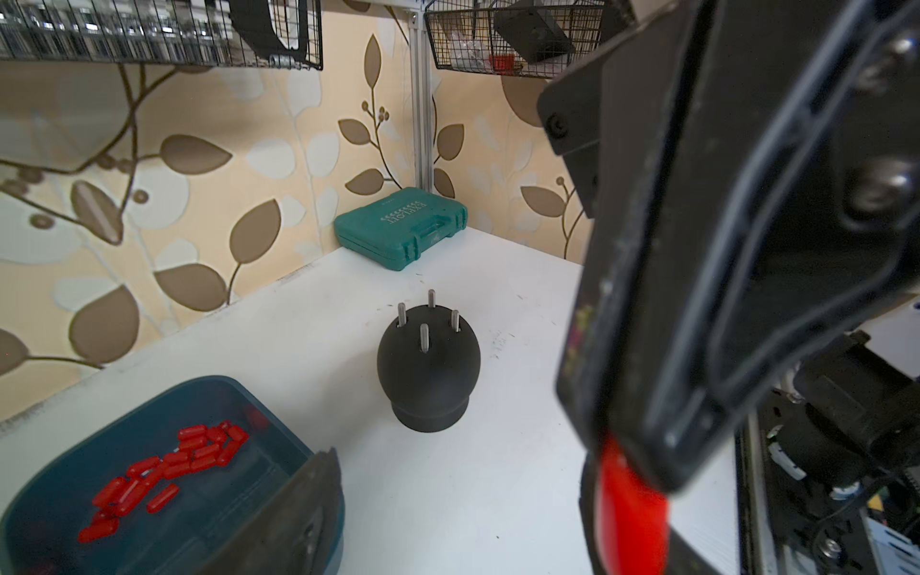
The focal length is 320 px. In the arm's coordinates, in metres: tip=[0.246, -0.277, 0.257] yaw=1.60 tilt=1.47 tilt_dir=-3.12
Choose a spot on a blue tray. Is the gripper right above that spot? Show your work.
Blue tray: pixel (167, 542)
Spot straight below the gripper: below the image
Gap right in the image ≈ -0.248 m
Gap up in the image ≈ 0.070 m
Image right, in the arm's axes = (cos(yaw), sin(yaw)) = (cos(1.60), sin(1.60)) = (-0.029, 1.000)
Image up, in the arm's axes = (-sin(yaw), cos(yaw)) = (-1.000, -0.029)
Move = gap right × image right + gap up × image up = -0.248 × (-0.029, 1.000) + 0.070 × (-1.000, -0.029) = (-0.063, -0.250) m
Target = tip + move = (0.246, -0.277) + (-0.063, -0.250) = (0.183, -0.527) m
Length of the move = √((-0.063)² + (-0.250)²) = 0.258 m
Lined up (within 0.02 m)? 0.258 ≥ 0.02, so no
